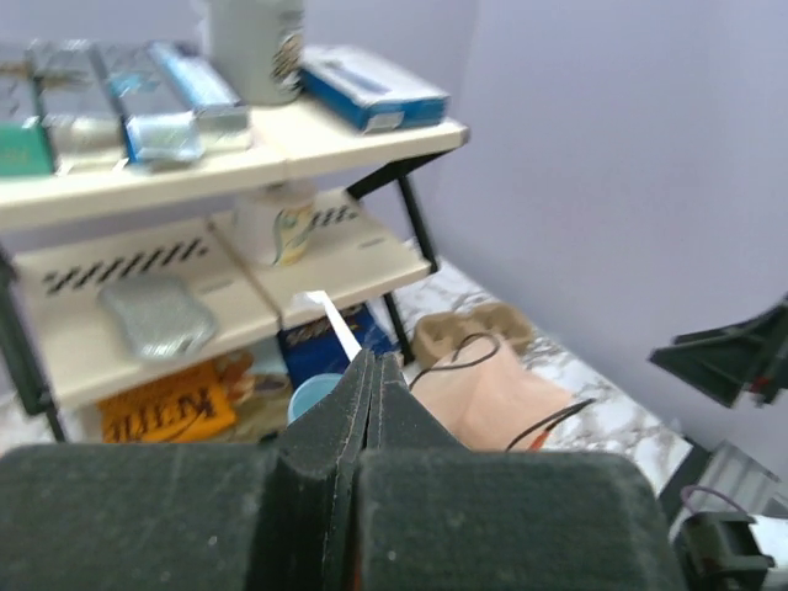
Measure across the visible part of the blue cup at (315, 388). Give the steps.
True size ≈ 7.2 cm
Edge pixels: (288, 410), (333, 375)
Size in pixels = √((333 − 288)² + (410 − 375)²) = 57 px
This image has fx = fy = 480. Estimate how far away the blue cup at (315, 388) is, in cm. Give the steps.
Distance from the camera = focal length × true size / size in pixels = 480 × 7.2 / 57 = 60.6 cm
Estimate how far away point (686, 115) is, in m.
0.702
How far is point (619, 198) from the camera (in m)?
0.816
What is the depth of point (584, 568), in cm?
2.9
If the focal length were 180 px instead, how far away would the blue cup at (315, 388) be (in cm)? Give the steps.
Distance from the camera = focal length × true size / size in pixels = 180 × 7.2 / 57 = 22.7 cm
